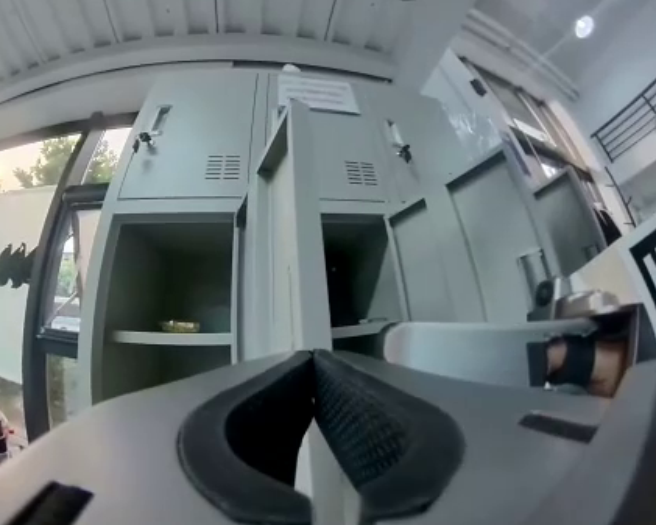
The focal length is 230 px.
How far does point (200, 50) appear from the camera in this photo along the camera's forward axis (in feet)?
3.186

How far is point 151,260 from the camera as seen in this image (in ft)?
1.674

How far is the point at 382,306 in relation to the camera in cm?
53.3

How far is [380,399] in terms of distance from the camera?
0.072 meters

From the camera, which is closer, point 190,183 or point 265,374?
point 265,374

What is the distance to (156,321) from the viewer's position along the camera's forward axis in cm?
54.0

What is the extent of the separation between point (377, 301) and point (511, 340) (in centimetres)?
48.2

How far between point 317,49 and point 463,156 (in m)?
1.287

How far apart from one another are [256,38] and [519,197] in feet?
5.652

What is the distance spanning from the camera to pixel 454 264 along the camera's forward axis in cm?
34.0

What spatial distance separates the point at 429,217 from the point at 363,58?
1.552 meters

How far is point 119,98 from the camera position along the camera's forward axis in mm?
1016

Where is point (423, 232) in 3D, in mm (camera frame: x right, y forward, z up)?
(169, 401, 51)

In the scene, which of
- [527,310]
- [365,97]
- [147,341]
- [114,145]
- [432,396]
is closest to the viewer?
[432,396]

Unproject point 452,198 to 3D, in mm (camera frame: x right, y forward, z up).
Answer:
(201, 347, 99)

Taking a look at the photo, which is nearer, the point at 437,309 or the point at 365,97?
the point at 437,309

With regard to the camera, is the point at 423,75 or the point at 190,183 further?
the point at 423,75

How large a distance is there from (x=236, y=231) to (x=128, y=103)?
5.636 ft

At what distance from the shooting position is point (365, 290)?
0.606m

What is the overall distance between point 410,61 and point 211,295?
5.794 ft

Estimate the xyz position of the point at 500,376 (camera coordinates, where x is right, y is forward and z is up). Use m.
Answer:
(0.070, 0.081, -0.047)

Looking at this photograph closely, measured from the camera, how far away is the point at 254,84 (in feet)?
1.645

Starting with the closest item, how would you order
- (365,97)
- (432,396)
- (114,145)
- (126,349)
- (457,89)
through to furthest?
(432,396) → (126,349) → (365,97) → (114,145) → (457,89)
